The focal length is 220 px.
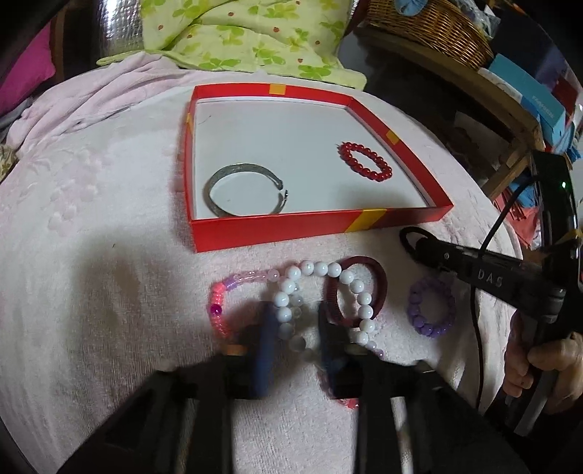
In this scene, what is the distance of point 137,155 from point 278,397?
0.25 m

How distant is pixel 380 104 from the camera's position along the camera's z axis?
48.6cm

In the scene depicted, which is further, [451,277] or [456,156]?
[456,156]

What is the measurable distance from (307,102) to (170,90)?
27.5 centimetres

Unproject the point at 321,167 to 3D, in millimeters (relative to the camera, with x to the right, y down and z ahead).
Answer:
(31, -82, 211)

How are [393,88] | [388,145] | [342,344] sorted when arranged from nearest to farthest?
[342,344] < [388,145] < [393,88]

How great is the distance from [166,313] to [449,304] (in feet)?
0.73

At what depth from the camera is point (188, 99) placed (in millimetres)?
276

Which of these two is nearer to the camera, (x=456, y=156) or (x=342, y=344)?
(x=342, y=344)

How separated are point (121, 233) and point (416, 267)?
0.24 metres

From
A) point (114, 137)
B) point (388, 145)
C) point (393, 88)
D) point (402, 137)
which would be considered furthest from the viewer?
point (393, 88)

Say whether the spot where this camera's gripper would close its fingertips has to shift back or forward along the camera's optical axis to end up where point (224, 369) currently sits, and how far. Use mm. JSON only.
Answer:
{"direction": "back", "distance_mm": 65}

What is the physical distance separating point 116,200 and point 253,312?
0.15 metres

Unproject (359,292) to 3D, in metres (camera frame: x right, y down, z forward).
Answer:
(0.047, 0.029, 0.147)

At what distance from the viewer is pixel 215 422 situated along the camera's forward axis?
0.04 m

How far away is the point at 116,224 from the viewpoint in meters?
0.14

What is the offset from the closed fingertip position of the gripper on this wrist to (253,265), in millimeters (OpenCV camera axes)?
(-25, -25, 15)

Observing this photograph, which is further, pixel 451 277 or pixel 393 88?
pixel 393 88

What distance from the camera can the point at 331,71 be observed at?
480 mm

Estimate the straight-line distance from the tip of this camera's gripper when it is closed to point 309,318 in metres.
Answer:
0.01

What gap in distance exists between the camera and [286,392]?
108 millimetres

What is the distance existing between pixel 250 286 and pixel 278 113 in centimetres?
24.1

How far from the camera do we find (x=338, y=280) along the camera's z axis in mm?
151

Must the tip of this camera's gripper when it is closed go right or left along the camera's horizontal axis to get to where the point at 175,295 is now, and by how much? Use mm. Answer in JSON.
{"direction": "left", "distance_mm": 72}

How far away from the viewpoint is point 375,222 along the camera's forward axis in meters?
0.17

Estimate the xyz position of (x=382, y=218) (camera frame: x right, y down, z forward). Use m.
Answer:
(0.075, -0.026, 0.172)

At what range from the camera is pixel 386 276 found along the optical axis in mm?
163
